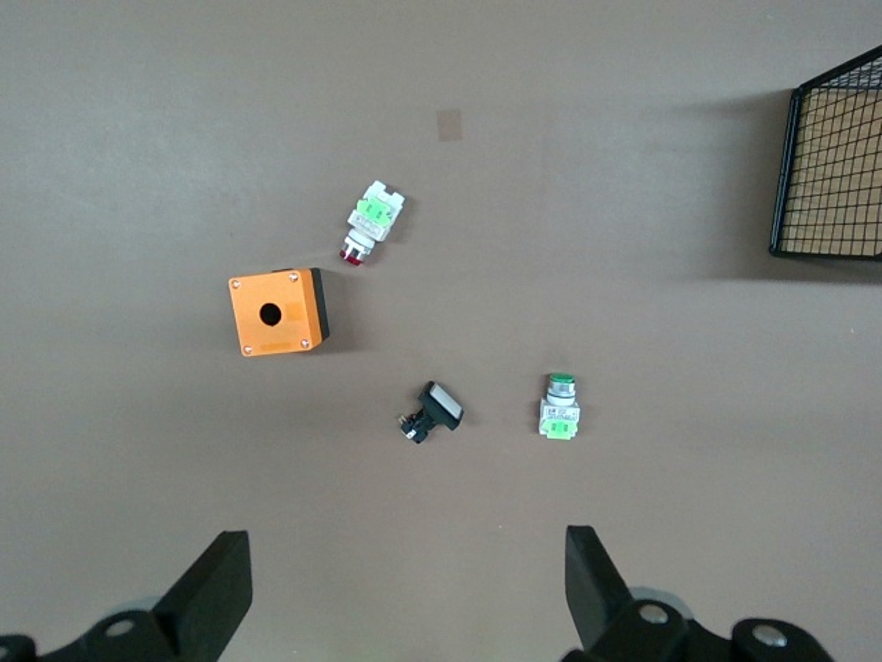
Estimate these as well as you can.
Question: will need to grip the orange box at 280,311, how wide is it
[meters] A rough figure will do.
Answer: 0.09

